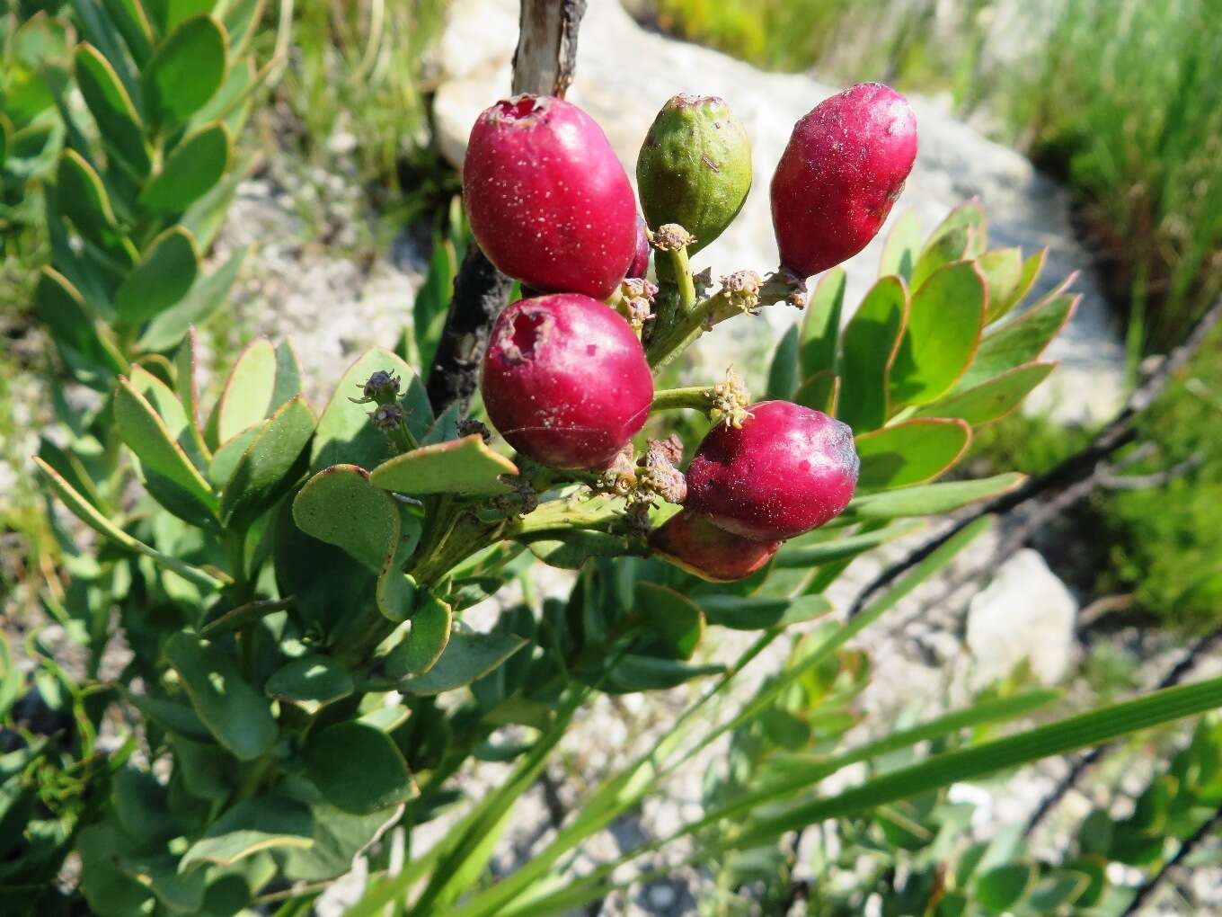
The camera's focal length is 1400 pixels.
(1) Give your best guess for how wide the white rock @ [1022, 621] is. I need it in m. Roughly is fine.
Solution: 0.05m
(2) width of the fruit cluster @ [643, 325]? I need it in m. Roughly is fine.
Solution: 0.05m
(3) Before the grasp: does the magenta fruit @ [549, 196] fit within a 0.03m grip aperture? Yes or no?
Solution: Yes
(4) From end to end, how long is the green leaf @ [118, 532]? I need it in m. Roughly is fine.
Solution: 0.03m
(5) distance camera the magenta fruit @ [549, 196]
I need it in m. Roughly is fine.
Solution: 0.14m
